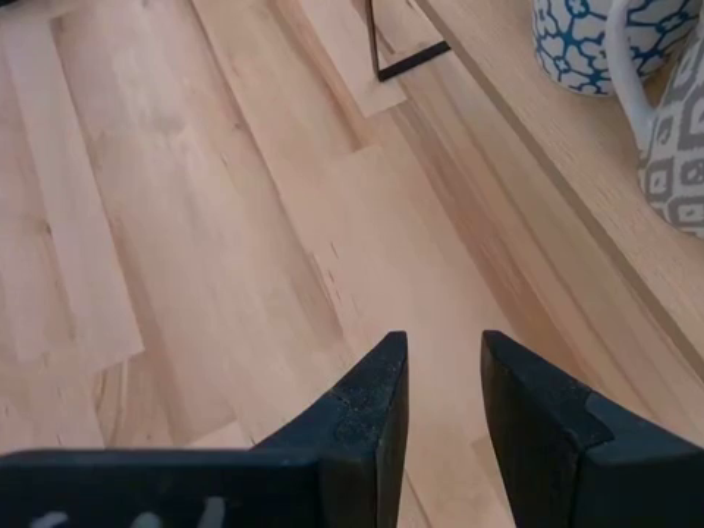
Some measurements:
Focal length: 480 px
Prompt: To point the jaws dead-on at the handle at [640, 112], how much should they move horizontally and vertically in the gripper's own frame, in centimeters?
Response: The gripper should go 8.3 cm right and 4.8 cm up.

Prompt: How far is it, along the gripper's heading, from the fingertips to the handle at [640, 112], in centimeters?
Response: About 10.1 cm.

